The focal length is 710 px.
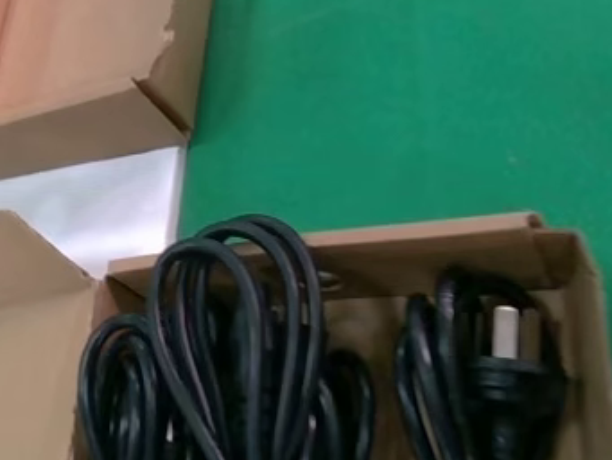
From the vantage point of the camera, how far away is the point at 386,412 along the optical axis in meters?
0.277

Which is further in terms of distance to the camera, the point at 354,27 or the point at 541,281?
the point at 354,27

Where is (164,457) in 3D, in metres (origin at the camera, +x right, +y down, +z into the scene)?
(-0.055, 0.089, 0.269)

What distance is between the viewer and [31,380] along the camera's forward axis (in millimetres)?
310

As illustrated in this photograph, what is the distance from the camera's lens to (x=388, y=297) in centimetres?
29.4

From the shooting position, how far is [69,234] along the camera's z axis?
38.1cm

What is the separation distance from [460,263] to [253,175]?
0.425ft

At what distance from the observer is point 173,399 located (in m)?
0.267

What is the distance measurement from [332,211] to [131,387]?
0.120m

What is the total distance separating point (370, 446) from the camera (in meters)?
0.250

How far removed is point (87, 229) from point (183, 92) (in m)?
0.093

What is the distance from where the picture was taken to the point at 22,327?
0.329m

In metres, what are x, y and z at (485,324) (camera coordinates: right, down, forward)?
(0.059, 0.031, 0.244)

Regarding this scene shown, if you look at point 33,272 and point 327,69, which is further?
point 327,69

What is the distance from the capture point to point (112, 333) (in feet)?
0.915

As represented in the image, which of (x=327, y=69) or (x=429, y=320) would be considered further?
(x=327, y=69)

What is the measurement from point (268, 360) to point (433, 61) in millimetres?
167
